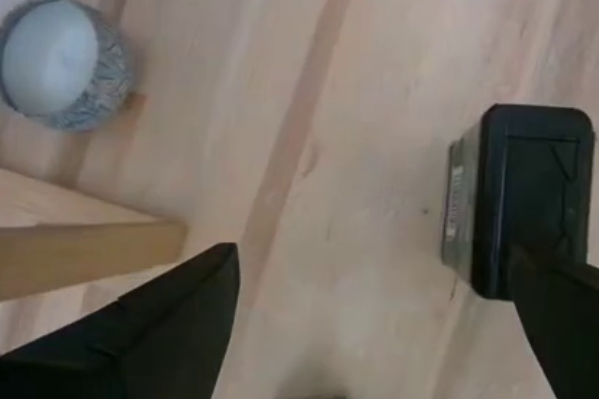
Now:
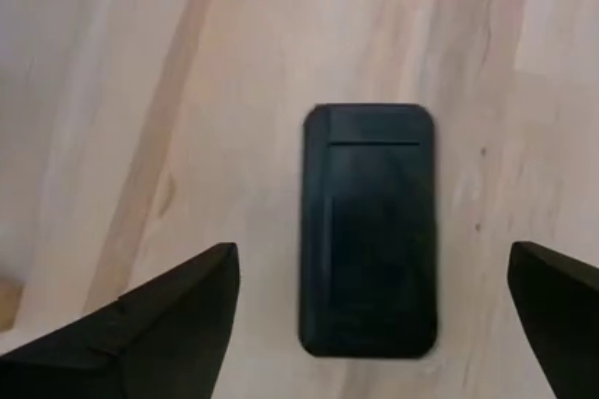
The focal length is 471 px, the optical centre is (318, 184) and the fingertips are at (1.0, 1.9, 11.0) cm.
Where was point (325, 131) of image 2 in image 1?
[503, 128]
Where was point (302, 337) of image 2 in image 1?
[477, 284]
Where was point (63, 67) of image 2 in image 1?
[222, 43]
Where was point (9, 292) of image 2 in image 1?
[180, 230]
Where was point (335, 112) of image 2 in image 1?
[511, 112]
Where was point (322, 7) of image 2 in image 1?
[456, 0]
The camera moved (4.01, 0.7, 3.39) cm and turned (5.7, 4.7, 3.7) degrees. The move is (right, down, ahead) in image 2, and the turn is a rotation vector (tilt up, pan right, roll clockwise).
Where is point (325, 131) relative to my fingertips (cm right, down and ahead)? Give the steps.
In image 1: (503, 128)
Lens distortion: small
With the camera's turn undone = (503, 128) rotated by (-5.7, -4.7, -3.7) degrees = (456, 166)
Disparity in x = 456 - 325 = 131 px
Pixels from centre = 456 - 318 = 138 px
Depth = (focal length * move right - pixels from centre * move ahead) / disparity = (471 * 4.01 - 138 * 3.39) / 131 = (1888.71 - 467.82) / 131 = 1420.89 / 131 = 10.8 cm
Right of the camera = (x - centre x) * depth / focal length = (325 - 318) * 10.8 / 471 = 0.2 cm
Down from the camera = (y - centre y) * depth / focal length = (131 - 184) * 10.8 / 471 = -1.2 cm
From the fingertips = (right, down, depth) - fingertips = (0.2, -1.2, 10.8) - (1.0, 1.9, 11.0) = (-0.8, -3.1, -0.2) cm
Between the fingers? no
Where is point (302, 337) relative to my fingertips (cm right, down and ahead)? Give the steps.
In image 1: (477, 284)
Lens distortion: small
With the camera's turn undone = (477, 284) rotated by (-5.7, -4.7, -3.7) degrees = (446, 322)
Disparity in x = 446 - 302 = 144 px
Pixels from centre = 446 - 318 = 128 px
Depth = (focal length * move right - pixels from centre * move ahead) / disparity = (471 * 4.01 - 128 * 3.39) / 144 = (1888.71 - 433.92) / 144 = 1454.79 / 144 = 10.1 cm
Right of the camera = (x - centre x) * depth / focal length = (302 - 318) * 10.1 / 471 = -0.3 cm
Down from the camera = (y - centre y) * depth / focal length = (337 - 184) * 10.1 / 471 = 3.3 cm
From the fingertips = (right, down, depth) - fingertips = (-0.3, 3.3, 10.1) - (1.0, 1.9, 11.0) = (-1.3, 1.4, -0.9) cm
Between the fingers? maybe
